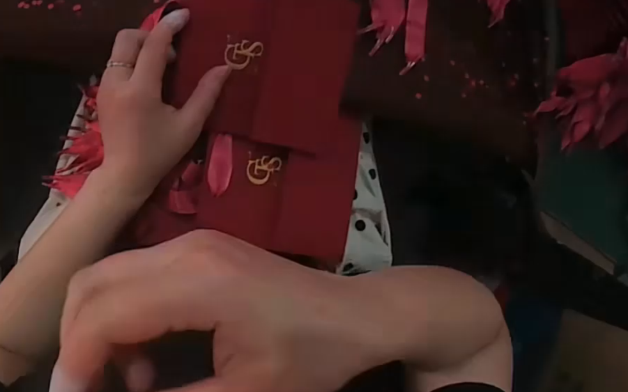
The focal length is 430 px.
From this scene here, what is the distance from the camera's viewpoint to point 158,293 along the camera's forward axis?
0.426ft

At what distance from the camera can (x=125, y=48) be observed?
29.2cm

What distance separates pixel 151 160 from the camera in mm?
317

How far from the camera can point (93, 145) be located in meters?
0.37

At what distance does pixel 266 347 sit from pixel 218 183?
0.24 meters

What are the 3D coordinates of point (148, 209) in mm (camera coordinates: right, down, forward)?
(-140, 10, 346)

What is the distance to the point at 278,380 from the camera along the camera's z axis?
0.458 feet

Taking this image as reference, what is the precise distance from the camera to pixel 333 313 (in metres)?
0.16

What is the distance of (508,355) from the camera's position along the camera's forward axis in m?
0.31

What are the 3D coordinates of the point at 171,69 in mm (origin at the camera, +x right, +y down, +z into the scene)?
(-111, -108, 330)

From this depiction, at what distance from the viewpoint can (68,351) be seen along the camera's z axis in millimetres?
124

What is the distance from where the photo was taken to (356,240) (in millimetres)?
428

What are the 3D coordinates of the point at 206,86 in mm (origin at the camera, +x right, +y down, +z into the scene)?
(-80, -88, 325)
